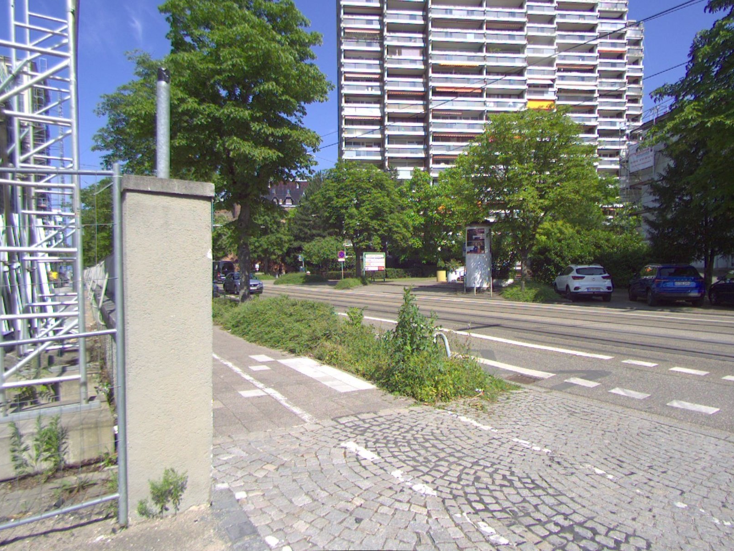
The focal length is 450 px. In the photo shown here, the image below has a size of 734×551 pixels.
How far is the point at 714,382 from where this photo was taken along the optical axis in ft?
20.2

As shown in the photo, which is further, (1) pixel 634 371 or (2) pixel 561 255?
(2) pixel 561 255

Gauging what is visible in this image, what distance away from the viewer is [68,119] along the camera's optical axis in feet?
11.7

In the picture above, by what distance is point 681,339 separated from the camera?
364 inches

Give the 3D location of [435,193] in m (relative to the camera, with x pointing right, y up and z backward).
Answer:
(7.16, 8.22, -47.32)

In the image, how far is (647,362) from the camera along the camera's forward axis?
7.39 meters

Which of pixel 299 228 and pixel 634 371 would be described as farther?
pixel 299 228

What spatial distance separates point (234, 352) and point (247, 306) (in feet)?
11.4

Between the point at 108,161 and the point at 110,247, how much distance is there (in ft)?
1.55

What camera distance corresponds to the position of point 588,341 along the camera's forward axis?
9135mm

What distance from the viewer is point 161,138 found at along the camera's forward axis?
2907mm

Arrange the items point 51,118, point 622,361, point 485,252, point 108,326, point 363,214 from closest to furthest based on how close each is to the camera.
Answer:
point 108,326
point 51,118
point 622,361
point 485,252
point 363,214

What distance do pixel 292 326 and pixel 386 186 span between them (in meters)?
31.2

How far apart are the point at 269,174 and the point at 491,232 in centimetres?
1882

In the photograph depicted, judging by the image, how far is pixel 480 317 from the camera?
13.1 metres

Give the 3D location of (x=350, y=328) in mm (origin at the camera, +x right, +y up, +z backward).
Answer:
(-319, -968, -8534)

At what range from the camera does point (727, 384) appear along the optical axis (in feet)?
19.7

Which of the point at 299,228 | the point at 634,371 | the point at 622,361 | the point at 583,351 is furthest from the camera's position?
the point at 299,228

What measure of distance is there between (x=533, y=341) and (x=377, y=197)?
29173 millimetres

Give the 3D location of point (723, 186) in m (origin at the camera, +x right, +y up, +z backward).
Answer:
(14.03, 3.37, -17.77)

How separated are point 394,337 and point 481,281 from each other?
22.3 metres

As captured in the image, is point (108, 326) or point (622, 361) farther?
point (622, 361)

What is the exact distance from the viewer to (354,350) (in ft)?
25.2
